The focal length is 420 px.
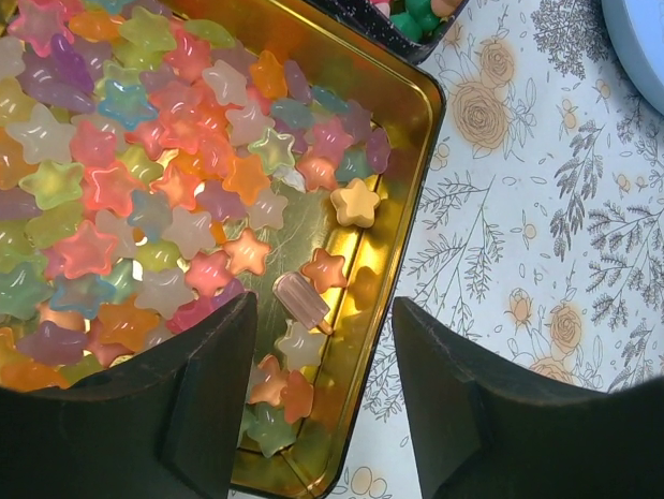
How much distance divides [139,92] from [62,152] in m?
0.04

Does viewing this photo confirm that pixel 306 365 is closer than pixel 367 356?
No

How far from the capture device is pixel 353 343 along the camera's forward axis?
6.72 inches

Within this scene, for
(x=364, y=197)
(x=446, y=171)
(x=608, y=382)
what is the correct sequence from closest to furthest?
(x=364, y=197) → (x=446, y=171) → (x=608, y=382)

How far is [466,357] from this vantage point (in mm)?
89

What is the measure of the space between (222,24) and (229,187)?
7.3 cm

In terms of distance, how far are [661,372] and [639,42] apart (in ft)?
0.73

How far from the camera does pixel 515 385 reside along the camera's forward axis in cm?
7.2

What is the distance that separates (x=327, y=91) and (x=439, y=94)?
56 mm

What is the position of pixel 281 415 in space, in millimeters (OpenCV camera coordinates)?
(-21, 70, 176)

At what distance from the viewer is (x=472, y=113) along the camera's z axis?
0.829ft

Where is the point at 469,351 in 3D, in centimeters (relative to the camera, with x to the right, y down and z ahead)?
(3.1, 2.3, 9.4)

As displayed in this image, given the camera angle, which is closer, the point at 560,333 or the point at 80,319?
the point at 80,319

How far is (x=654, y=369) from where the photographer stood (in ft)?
0.94

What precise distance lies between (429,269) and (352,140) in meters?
0.08

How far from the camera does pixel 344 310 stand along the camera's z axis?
0.632 ft

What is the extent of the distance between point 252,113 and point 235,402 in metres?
0.13

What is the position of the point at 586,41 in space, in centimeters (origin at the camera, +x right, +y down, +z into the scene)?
(18.2, -14.9, 30.1)

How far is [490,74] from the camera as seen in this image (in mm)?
262

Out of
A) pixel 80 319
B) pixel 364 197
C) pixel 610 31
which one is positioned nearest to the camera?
pixel 80 319

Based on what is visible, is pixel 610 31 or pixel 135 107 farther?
pixel 610 31

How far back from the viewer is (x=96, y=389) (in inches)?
2.59

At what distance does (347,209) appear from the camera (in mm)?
194
